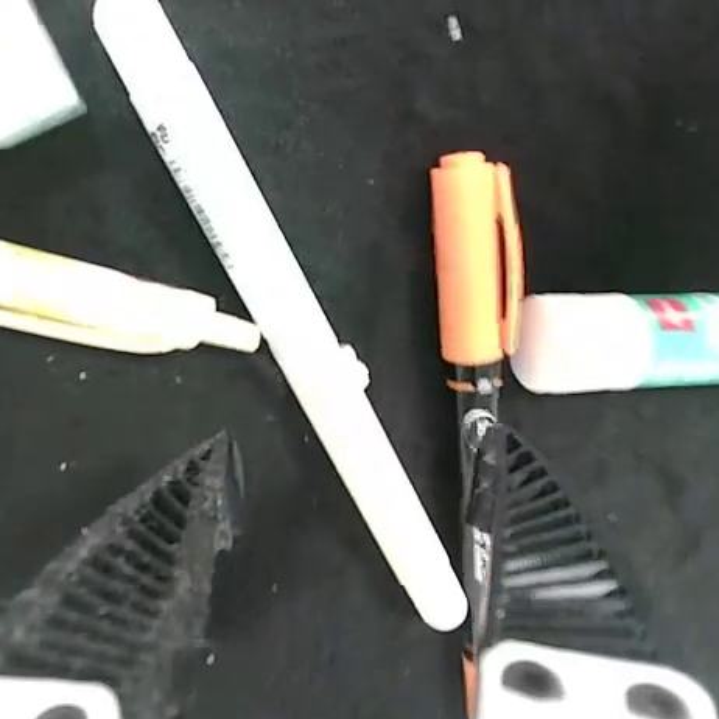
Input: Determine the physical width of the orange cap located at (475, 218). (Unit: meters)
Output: 0.017 meters
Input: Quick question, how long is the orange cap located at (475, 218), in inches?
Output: 1.6 inches
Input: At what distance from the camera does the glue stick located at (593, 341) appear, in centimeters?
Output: 14.3 centimeters
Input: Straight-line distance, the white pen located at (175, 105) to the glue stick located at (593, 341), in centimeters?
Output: 9.2 centimeters
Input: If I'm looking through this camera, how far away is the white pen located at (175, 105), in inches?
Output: 4.6 inches
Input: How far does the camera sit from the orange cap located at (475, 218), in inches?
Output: 5.4 inches
